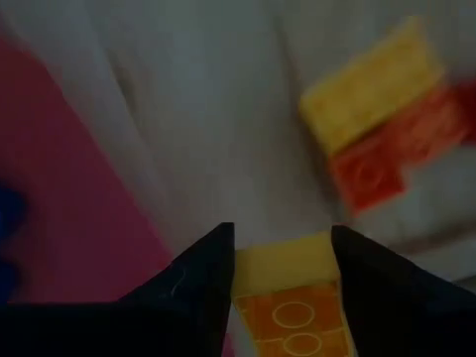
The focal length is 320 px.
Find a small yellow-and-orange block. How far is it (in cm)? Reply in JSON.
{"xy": [285, 267], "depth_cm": 9.5}
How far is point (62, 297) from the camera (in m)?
0.20
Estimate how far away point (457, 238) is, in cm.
18.4
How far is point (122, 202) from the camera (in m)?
0.19
